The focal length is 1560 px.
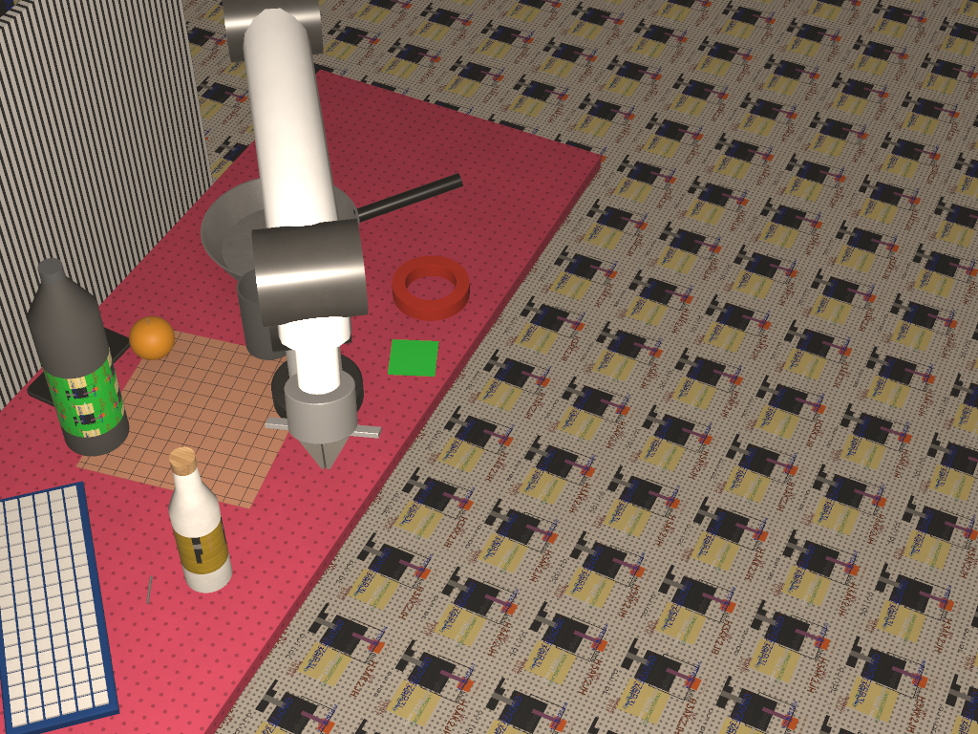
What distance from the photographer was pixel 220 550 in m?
1.916

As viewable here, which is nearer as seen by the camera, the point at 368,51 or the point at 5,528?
the point at 5,528

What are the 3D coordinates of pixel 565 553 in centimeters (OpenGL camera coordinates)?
(14.8, -35.8, -299.0)

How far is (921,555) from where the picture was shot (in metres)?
2.986

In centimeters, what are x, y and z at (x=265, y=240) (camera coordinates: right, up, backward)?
(-21.7, 12.3, -151.3)

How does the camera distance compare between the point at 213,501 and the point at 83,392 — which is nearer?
the point at 213,501

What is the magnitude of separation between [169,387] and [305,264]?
0.754 metres

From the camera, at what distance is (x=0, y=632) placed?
1901 millimetres

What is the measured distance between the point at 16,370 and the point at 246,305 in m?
0.701

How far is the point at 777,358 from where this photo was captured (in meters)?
3.339

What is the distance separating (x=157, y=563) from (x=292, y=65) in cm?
69.1

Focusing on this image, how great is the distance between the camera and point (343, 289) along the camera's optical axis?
1.512 metres

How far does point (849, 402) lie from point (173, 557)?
1.718 meters

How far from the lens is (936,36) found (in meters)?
4.138

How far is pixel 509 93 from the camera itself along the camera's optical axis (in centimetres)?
397.4

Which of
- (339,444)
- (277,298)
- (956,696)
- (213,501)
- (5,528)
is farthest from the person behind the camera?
(956,696)

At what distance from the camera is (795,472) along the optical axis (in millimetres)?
3126

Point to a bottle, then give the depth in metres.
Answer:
(77, 363), 1.978 metres
